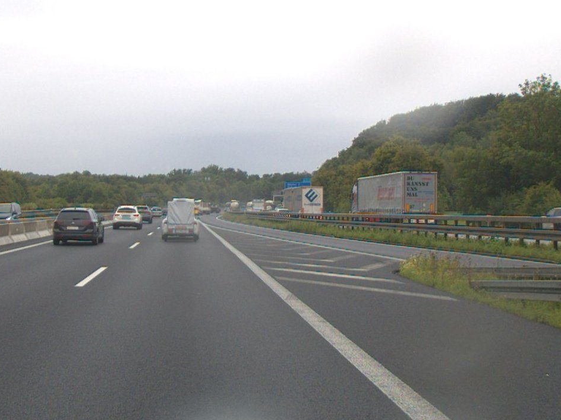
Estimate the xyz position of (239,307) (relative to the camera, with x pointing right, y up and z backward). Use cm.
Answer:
(-63, -144, -1480)

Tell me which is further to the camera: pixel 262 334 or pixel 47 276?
pixel 47 276

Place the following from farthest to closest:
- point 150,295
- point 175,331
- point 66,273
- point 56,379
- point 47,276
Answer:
point 66,273
point 47,276
point 150,295
point 175,331
point 56,379

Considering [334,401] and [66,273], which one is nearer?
[334,401]

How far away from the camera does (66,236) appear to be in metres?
37.0

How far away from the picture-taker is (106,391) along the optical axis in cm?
801

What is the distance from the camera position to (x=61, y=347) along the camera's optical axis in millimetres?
10339

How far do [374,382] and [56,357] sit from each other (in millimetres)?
3304

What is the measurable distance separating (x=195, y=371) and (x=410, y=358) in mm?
2345

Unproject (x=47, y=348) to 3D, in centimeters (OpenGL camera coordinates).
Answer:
(-254, -145, -1033)

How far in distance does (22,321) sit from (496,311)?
707 centimetres

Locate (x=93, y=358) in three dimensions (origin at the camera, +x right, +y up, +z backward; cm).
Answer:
(-188, -143, -954)

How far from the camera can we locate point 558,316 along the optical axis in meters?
14.1

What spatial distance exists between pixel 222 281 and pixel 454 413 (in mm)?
12729

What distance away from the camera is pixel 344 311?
1478 cm

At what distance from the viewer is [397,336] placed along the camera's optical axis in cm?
1193

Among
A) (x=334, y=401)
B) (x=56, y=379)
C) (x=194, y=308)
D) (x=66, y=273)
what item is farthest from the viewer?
(x=66, y=273)

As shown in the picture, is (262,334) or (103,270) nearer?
(262,334)

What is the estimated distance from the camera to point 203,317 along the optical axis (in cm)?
1339

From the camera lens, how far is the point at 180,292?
17.5m

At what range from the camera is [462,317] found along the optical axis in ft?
46.1

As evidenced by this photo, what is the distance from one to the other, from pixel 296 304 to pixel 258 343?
4.55m

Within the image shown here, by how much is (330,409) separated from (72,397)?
2092 millimetres
